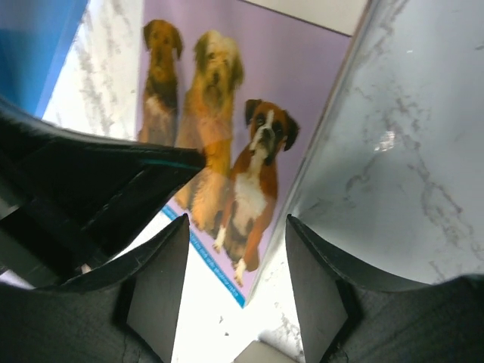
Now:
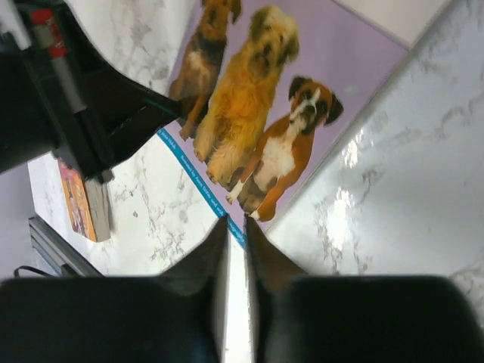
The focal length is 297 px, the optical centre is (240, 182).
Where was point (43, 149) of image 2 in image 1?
moved
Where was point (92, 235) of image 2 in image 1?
hidden
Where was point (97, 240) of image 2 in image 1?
hidden
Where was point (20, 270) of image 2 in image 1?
hidden
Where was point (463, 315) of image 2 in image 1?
on the gripper
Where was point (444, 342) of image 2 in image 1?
on the gripper
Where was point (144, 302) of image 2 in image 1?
on the gripper
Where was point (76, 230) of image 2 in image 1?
hidden
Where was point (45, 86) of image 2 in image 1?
out of view
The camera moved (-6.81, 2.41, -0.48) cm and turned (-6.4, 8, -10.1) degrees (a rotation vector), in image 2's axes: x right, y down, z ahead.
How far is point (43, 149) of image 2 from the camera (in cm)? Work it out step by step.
Same point in image 1: it moved, so can't triangulate
Depth by eye ≈ 16.3 cm
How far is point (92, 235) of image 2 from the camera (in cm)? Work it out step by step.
Same point in image 1: hidden, so can't triangulate
Depth by eye ≈ 38.2 cm
